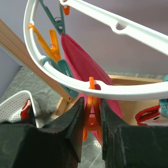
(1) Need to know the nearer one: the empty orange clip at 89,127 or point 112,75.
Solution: The empty orange clip at 89,127.
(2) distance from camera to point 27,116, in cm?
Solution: Roughly 63.0 centimeters.
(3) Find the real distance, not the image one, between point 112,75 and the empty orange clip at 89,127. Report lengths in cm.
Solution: Roughly 48.0 centimeters.
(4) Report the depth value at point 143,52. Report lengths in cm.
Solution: Roughly 47.6 centimeters.
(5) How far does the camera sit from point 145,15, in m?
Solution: Roughly 0.362 meters.
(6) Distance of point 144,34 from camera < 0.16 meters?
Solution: Yes.
